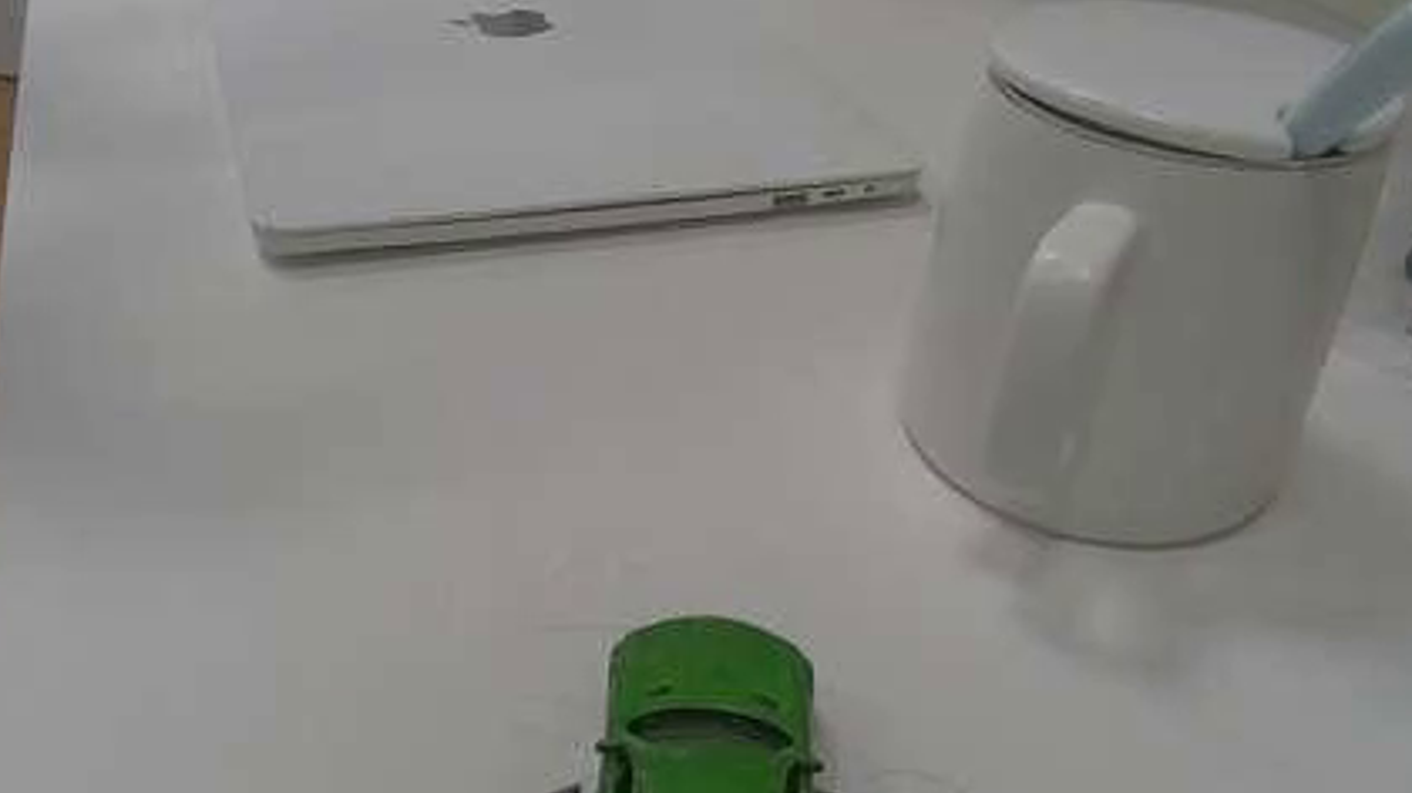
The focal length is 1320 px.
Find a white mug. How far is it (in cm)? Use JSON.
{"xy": [1138, 280], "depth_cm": 24.9}
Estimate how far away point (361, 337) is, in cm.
34.1
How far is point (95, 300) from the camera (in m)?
0.351
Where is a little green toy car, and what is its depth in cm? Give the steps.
Location: (711, 761)
Edge pixels: (600, 782), (815, 782)
Apparent span = 815 - 600 = 215 px
Real span: about 3.4 cm
Distance from the camera = focal length * real span / apparent span = 1320 * 3.4 / 215 = 20.9 cm
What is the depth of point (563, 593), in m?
0.269
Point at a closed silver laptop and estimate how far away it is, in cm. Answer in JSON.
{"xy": [553, 109], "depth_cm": 43.5}
